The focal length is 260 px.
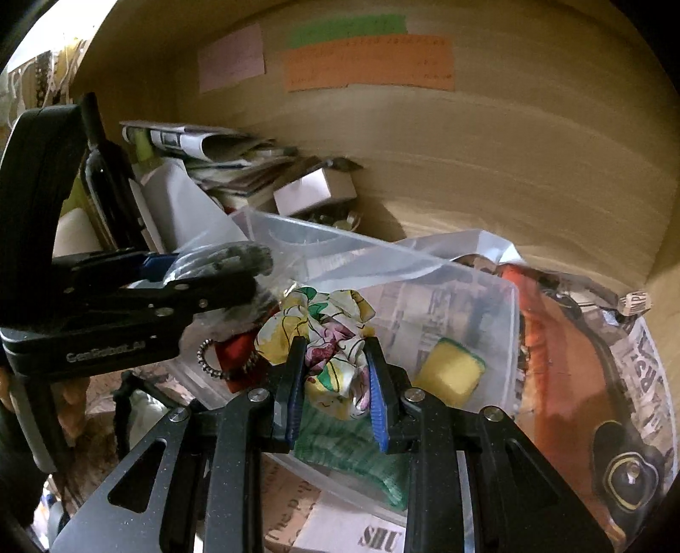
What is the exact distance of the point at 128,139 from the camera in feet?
0.814

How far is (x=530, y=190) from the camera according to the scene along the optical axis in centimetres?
20.9

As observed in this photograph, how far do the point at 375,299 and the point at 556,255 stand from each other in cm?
23.1

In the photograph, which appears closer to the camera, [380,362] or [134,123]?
[380,362]

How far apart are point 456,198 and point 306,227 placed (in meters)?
0.173

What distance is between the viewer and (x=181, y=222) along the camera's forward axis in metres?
0.266

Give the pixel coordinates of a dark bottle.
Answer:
(106,179)

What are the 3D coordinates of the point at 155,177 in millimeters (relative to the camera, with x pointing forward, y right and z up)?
(239, -210, 123)

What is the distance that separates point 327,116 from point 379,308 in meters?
0.232

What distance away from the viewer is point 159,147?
250 mm

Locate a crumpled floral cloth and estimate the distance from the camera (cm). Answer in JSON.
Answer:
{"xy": [327, 336], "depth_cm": 11.7}

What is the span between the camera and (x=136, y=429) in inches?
5.15

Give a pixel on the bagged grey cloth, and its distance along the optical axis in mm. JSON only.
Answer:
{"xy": [238, 260], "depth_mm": 140}

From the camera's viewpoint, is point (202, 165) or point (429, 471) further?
point (202, 165)

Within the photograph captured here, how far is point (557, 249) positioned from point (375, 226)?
9.45 inches

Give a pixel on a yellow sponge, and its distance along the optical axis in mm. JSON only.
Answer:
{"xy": [451, 374], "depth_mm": 117}

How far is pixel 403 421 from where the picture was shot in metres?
0.071

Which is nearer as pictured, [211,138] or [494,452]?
[494,452]

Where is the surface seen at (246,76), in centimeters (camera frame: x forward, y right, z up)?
(27.2, -12.3, 28.9)

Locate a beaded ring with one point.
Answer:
(230, 357)

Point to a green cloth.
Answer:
[357,455]

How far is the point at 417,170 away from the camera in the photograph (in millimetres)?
266

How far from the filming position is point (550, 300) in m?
0.237
